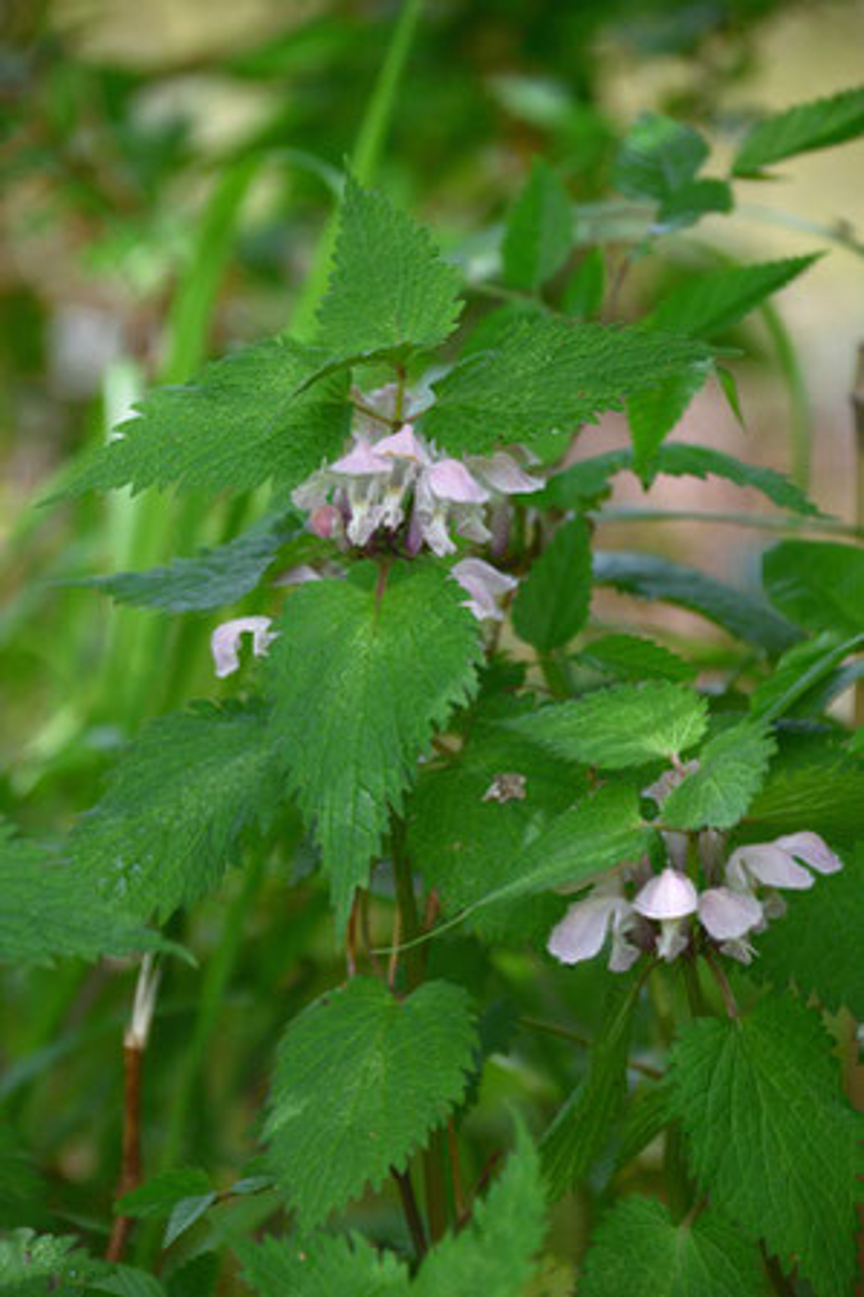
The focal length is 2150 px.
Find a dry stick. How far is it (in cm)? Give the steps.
Location: (134, 1099)
Opposite edges: (117, 1260), (148, 954)
Span in pixels = sqrt((148 - 117)^2 + (1260 - 954)^2) = 308 px
Actual span ≈ 7.9 cm
Distance = focal length * actual span / span in pixels = 2150 * 7.9 / 308 = 55.1 cm
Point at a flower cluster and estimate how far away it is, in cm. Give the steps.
Location: (692, 905)
Opposite edges: (550, 946), (836, 859)
Span in pixels = sqrt((836 - 550)^2 + (946 - 859)^2) = 299 px
Actual span ≈ 6.1 cm
Distance = focal length * actual span / span in pixels = 2150 * 6.1 / 299 = 43.9 cm
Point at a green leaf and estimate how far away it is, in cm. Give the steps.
Location: (365, 700)
Opposite edges: (339, 922), (400, 564)
Span in pixels = sqrt((400 - 339)^2 + (922 - 564)^2) = 363 px
Actual span ≈ 7.2 cm
Distance = focal length * actual span / span in pixels = 2150 * 7.2 / 363 = 42.6 cm
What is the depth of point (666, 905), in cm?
42.7
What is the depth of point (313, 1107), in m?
0.430
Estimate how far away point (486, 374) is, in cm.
44.9
